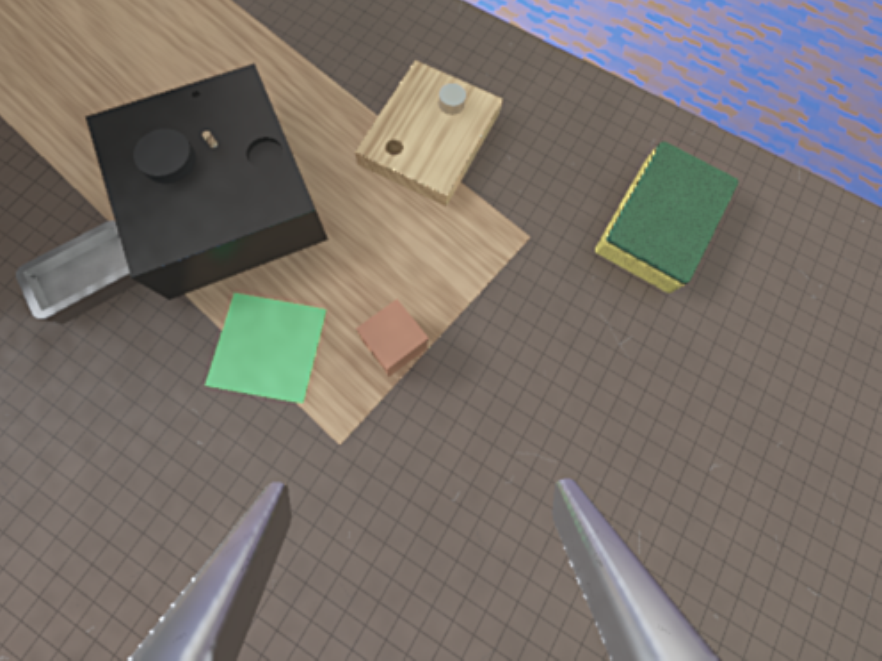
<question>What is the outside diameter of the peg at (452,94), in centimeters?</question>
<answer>around 2.3 centimetres</answer>
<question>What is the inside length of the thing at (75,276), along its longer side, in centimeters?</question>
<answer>around 7.2 centimetres</answer>
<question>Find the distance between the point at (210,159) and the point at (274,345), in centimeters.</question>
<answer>around 14.9 centimetres</answer>
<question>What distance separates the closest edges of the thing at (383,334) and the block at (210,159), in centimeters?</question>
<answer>around 8.7 centimetres</answer>
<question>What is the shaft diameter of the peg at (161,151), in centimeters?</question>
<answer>around 4.0 centimetres</answer>
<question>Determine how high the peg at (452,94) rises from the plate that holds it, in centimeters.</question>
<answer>around 1.2 centimetres</answer>
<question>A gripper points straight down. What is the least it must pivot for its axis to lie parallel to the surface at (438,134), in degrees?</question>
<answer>around 90°</answer>
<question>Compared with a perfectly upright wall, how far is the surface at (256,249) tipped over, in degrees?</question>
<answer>around 0°</answer>
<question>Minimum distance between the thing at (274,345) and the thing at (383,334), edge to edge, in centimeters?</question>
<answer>around 3.3 centimetres</answer>
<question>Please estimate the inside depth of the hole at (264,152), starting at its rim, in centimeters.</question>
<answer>around 0.5 centimetres</answer>
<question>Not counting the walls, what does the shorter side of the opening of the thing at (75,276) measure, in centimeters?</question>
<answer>around 3.8 centimetres</answer>
